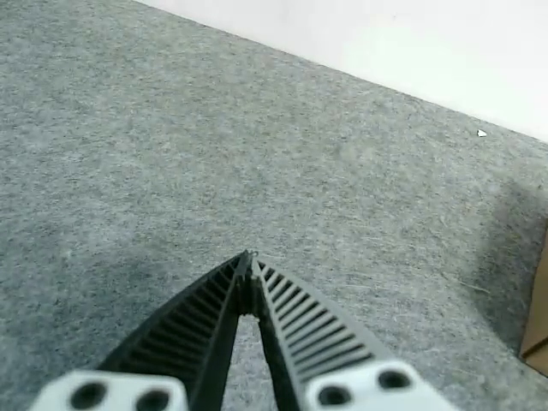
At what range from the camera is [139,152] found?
0.289m

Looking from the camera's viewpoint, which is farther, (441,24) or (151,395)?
(441,24)

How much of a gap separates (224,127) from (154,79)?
9.5 centimetres

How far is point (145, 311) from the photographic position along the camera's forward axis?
0.203 meters

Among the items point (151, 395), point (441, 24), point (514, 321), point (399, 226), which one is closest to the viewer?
point (151, 395)

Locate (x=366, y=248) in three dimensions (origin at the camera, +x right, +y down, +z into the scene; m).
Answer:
(0.061, 0.028, 0.257)

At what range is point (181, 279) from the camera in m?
0.219

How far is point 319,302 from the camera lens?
0.336 ft

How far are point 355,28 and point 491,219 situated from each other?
24.0cm

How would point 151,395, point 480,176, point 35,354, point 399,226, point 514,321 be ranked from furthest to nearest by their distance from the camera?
point 480,176
point 399,226
point 514,321
point 35,354
point 151,395

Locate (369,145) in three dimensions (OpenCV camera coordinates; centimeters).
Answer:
(8.4, -5.4, 34.4)

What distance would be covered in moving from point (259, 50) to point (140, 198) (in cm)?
26.3

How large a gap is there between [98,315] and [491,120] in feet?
1.362

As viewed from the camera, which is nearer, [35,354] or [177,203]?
[35,354]

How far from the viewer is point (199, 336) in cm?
9.3

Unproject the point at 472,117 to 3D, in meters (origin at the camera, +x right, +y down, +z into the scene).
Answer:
(0.209, -0.094, 0.411)

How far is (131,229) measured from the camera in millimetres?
238

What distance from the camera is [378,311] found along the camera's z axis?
225mm

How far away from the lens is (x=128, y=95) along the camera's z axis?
1.111 ft

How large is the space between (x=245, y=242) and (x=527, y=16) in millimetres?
329

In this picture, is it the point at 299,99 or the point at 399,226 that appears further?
the point at 299,99

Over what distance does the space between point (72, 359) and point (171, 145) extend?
170 mm

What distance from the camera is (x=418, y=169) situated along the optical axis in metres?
0.329
